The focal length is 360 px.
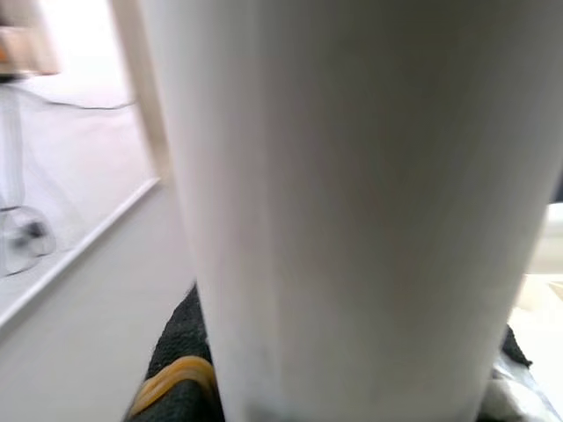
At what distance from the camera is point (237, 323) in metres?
0.06

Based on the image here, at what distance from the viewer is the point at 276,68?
1.58 inches

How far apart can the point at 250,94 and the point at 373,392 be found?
54 millimetres

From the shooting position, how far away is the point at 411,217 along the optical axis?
4.5 centimetres

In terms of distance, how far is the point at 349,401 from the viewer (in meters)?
0.06

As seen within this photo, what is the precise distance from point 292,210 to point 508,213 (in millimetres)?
28

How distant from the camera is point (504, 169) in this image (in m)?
0.04

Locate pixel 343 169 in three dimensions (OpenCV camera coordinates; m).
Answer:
(0.007, -0.004, 0.043)

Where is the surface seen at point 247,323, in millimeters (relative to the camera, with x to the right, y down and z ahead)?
(-6, 20, 59)

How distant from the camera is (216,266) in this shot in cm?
5.8

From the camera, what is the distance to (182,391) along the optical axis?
62 mm

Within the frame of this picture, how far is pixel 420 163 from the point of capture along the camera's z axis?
0.04 m

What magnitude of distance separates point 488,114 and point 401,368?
0.04 metres

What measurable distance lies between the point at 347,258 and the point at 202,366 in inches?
1.49

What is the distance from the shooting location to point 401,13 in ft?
0.12

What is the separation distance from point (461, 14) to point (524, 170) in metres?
0.02

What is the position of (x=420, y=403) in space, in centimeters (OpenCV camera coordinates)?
(2.5, 3.6, 6.3)
